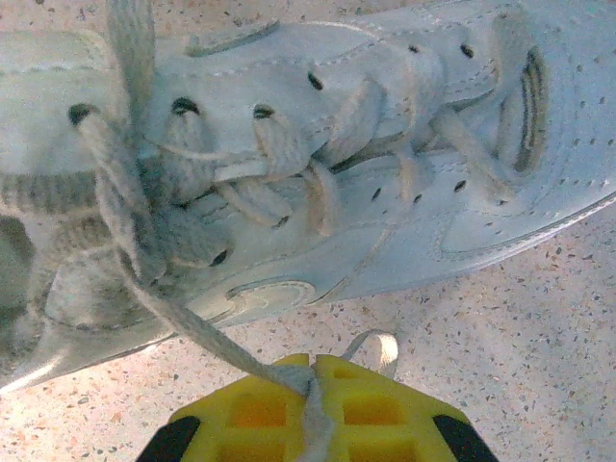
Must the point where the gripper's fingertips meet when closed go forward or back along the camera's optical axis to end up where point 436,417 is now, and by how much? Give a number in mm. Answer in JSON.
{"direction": "back", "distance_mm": 31}

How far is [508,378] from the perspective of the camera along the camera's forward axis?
18.7cm

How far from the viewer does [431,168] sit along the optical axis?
0.278 feet

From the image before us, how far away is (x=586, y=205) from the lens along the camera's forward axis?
120 millimetres

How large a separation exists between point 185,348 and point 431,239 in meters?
0.122

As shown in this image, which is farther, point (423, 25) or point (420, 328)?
point (420, 328)

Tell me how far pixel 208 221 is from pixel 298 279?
0.035 m

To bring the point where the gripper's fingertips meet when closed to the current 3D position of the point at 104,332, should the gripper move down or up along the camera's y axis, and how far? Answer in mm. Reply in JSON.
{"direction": "up", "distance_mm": 18}

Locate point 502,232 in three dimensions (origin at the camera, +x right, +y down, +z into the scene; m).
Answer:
(0.059, -0.001, 0.114)

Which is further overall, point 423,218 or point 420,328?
point 420,328

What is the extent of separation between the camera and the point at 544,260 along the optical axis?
0.176 metres

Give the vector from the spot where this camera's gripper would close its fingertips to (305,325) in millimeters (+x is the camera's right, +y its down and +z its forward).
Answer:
(-3, 7, 80)

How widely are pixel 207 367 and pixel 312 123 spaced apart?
0.466 ft

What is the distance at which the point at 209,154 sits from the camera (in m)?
0.056

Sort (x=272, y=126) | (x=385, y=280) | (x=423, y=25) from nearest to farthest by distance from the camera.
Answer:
(x=272, y=126) → (x=423, y=25) → (x=385, y=280)

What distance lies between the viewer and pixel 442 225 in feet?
0.335

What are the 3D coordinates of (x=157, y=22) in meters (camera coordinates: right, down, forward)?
(-0.058, -0.082, 0.143)

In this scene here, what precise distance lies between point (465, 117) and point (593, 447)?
0.703ft

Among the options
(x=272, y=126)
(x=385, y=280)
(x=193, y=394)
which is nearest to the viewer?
(x=272, y=126)

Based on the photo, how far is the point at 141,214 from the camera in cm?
5.0

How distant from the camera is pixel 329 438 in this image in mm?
57

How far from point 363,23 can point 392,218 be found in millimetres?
46

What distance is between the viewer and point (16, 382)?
0.229ft

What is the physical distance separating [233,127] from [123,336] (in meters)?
0.043

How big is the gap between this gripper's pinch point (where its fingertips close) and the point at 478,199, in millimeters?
61

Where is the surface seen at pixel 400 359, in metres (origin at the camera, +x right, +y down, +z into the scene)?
(0.044, 0.060, 0.180)

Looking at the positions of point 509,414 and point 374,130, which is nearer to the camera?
point 374,130
